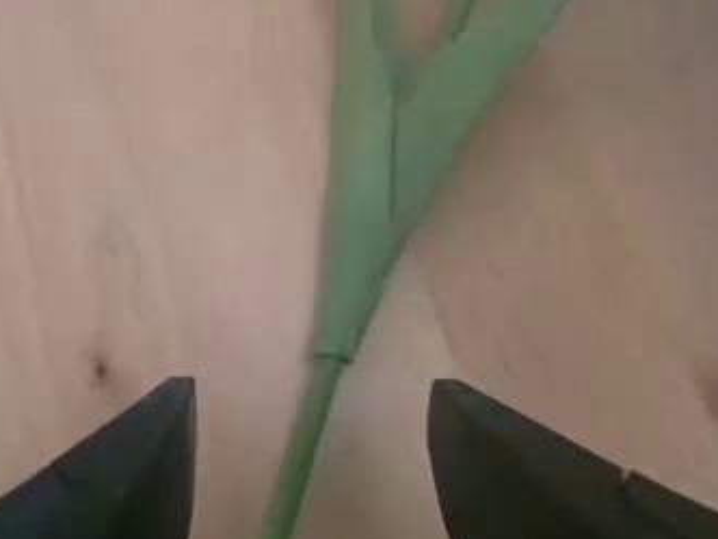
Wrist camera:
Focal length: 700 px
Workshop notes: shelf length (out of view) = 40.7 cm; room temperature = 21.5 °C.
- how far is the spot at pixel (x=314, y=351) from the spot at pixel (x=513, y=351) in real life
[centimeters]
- 3.9 cm
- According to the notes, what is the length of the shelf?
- 40.7 cm
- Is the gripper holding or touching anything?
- No, the gripper's jaws are open and nothing is held between them.
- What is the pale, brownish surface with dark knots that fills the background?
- A wooden surface
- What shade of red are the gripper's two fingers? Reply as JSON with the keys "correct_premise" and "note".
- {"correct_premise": false, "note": "The gripper's fingers are not red; they are black or very dark grey."}
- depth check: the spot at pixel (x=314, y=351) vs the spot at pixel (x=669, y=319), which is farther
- the spot at pixel (x=669, y=319)
